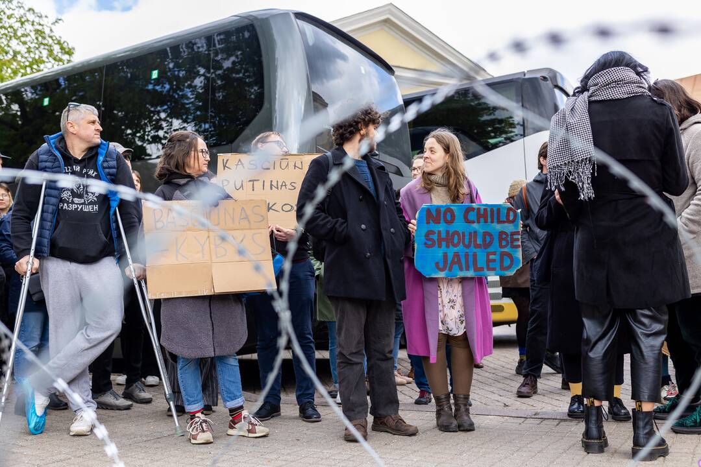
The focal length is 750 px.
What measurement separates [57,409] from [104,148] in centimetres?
211

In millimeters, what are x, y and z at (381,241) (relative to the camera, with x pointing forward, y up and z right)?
(4547, -49, 187)

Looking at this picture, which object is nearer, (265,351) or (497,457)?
(497,457)

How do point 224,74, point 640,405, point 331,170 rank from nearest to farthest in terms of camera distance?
point 640,405 < point 331,170 < point 224,74

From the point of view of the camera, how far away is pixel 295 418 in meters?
5.20

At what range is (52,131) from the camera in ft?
30.2

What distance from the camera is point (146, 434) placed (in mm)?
4727

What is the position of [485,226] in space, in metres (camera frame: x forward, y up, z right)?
(4.86, 0.04, 0.87)

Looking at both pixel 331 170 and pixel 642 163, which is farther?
pixel 331 170

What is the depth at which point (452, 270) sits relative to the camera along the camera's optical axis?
15.4ft

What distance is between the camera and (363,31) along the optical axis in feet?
73.4

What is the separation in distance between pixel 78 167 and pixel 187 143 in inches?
30.2

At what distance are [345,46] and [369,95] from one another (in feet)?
1.85

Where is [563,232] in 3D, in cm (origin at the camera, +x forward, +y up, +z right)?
(467, 1, 133)

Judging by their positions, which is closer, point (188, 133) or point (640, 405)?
point (640, 405)

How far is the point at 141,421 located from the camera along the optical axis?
517cm

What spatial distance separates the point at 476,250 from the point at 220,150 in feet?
9.27

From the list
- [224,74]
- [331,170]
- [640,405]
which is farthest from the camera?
[224,74]

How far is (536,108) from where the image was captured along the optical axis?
1004 centimetres

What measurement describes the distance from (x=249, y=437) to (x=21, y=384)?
197 centimetres

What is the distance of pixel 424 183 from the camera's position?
501 centimetres

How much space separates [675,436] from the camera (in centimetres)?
421

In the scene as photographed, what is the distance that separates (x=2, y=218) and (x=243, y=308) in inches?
95.3
